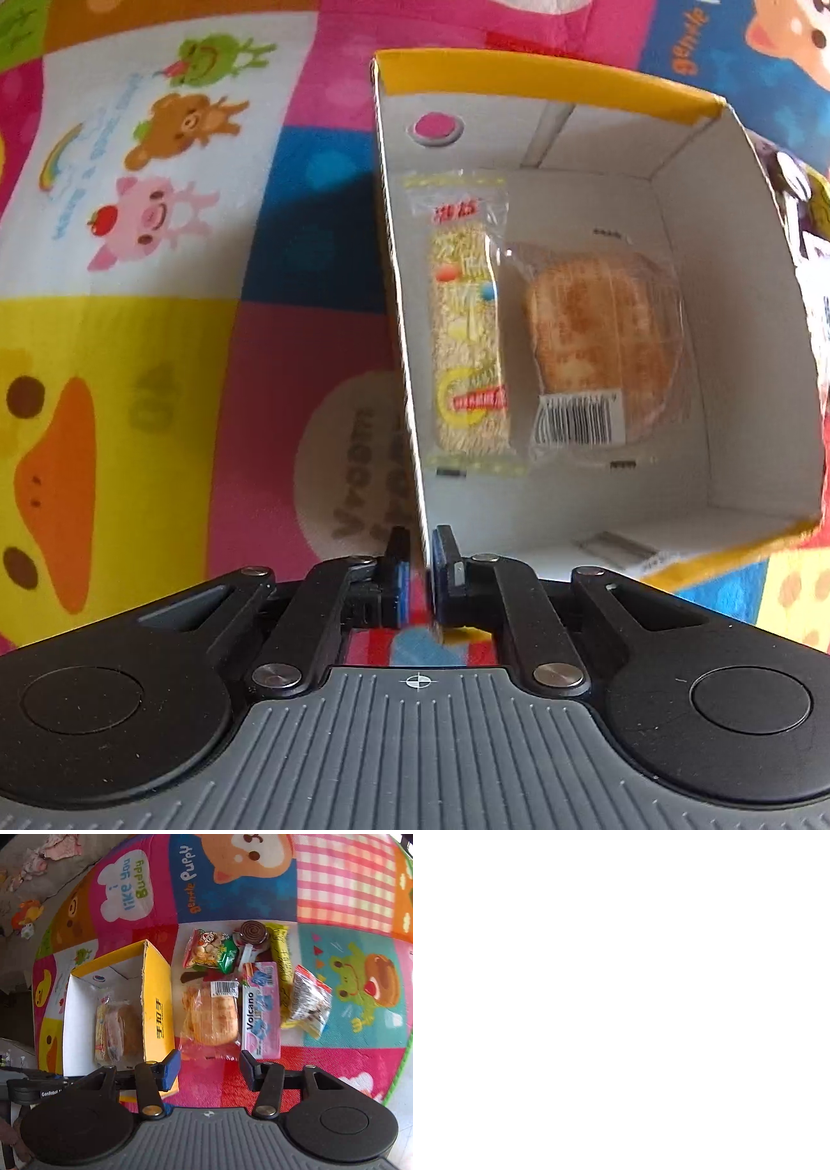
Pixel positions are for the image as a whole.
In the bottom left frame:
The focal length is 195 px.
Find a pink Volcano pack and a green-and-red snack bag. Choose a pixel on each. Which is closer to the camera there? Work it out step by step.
Pink Volcano pack: pixel (262, 1012), depth ≈ 22.2 cm
Green-and-red snack bag: pixel (209, 952), depth ≈ 26.6 cm
Comparison: 22.2 < 26.6
Closer to the camera: pink Volcano pack
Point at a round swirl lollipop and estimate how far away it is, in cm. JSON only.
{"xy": [252, 932], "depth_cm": 26.1}
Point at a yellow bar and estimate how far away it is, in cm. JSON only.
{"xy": [281, 963], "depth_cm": 23.3}
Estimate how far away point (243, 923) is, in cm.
26.6
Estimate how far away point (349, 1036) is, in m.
0.206
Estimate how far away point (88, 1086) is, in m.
0.069
